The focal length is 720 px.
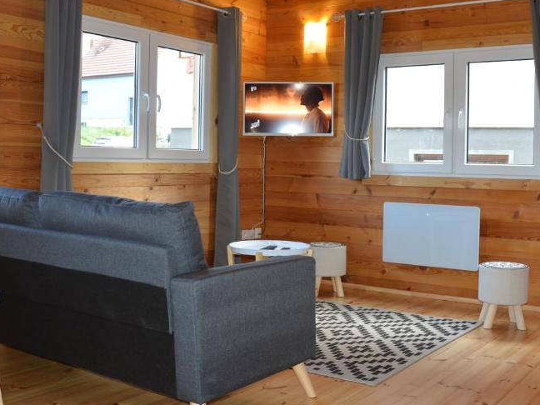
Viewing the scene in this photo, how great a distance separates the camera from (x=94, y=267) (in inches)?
118

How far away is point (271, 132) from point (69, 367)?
3023 millimetres

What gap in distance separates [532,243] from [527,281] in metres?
0.65

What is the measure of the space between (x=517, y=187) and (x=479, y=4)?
1479 mm

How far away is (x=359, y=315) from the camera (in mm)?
5172

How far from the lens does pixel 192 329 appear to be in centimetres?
275

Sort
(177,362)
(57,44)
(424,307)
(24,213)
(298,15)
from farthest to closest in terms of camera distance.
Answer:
(298,15), (424,307), (57,44), (24,213), (177,362)

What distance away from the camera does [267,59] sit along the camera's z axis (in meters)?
6.82

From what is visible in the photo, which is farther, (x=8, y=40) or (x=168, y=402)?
(x=8, y=40)

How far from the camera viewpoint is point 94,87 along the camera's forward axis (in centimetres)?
533

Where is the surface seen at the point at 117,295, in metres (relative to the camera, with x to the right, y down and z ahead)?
(-0.61, 0.37, 2.94)

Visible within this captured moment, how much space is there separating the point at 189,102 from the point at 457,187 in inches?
92.1

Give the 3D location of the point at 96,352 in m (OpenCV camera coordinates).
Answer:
(-0.73, 0.63, 3.10)

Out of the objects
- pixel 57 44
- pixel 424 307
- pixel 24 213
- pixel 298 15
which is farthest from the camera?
pixel 298 15

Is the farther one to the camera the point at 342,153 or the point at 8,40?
the point at 342,153

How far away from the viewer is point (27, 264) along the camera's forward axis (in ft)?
10.8

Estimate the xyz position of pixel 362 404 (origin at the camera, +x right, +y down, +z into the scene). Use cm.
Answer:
(42, 92, 334)

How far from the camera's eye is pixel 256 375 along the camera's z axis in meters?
3.04

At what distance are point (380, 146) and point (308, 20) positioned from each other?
4.49ft

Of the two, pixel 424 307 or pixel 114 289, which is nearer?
pixel 114 289

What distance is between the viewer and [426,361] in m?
4.05

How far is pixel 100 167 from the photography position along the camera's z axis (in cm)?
532

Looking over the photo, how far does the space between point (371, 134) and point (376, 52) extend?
2.33 feet
